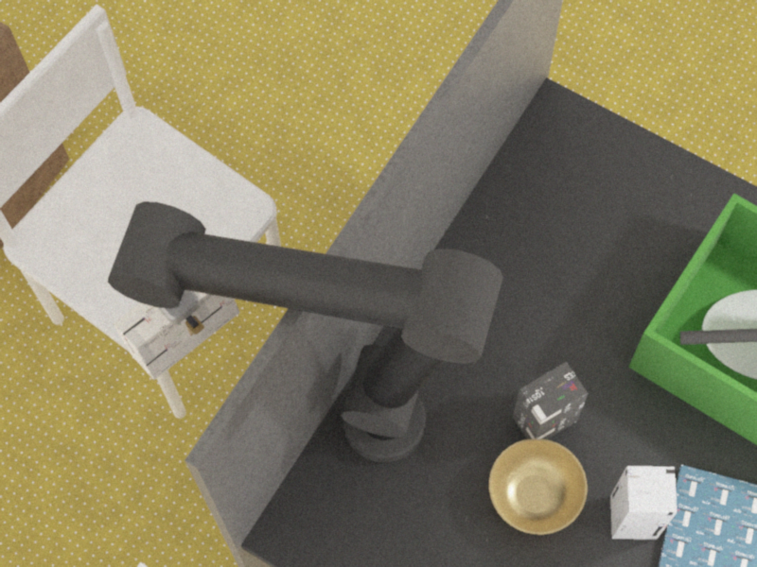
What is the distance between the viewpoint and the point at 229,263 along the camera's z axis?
2.003 metres

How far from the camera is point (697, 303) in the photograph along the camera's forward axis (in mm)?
2600

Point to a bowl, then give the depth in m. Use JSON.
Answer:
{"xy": [537, 486], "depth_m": 2.481}

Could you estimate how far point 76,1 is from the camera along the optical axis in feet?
12.647

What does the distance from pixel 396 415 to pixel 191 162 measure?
1065 millimetres

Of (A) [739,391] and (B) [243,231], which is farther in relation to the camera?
(B) [243,231]

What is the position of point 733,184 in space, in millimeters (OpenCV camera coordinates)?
(642, -179, 2689)

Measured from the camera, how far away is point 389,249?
2.325 m

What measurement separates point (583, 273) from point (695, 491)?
1.414ft

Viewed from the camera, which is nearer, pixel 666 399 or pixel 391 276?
pixel 391 276

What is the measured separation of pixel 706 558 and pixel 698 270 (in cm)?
51.3

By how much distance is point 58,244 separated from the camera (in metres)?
3.097

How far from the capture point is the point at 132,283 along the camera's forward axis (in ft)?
6.711

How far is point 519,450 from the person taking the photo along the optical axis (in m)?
2.470

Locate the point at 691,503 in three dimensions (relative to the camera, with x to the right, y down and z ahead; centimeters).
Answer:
(51.5, 36.2, 245.2)

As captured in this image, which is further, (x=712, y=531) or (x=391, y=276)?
(x=712, y=531)

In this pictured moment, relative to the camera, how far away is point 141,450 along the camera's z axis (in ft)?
11.170

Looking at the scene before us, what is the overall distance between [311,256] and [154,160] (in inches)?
49.79
